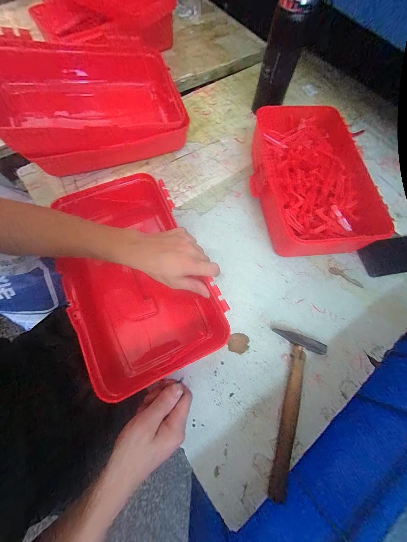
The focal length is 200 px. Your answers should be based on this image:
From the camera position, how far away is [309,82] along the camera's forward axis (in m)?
0.61

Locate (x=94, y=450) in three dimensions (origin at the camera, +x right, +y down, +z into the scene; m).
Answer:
(-0.174, 0.288, 0.312)

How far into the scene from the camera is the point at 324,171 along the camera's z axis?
0.43m

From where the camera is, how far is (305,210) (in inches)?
16.78

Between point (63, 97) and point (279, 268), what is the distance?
626 mm

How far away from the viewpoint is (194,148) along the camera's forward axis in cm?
51.2

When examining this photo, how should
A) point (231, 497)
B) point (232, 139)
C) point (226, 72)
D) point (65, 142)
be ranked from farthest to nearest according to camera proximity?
1. point (226, 72)
2. point (232, 139)
3. point (65, 142)
4. point (231, 497)

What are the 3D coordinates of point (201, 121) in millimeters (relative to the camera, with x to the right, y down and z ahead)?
(-5, -415, 544)

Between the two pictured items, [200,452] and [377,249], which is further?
[377,249]

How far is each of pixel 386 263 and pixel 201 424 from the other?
482 mm

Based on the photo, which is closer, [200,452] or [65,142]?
[200,452]

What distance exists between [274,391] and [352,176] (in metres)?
0.45

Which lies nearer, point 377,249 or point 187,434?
point 187,434

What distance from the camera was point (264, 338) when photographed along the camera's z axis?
35.7 cm

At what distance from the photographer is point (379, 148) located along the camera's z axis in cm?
53.0

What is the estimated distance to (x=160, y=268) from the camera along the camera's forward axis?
282 millimetres

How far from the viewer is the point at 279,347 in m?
0.35

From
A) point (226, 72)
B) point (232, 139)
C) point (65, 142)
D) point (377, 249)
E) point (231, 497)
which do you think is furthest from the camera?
point (226, 72)

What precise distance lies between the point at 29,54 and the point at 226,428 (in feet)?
2.56

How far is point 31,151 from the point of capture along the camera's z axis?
0.37 metres

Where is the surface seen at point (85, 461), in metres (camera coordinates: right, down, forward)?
(-0.181, 0.294, 0.302)

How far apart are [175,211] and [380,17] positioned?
108.2 cm

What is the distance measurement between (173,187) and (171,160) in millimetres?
89
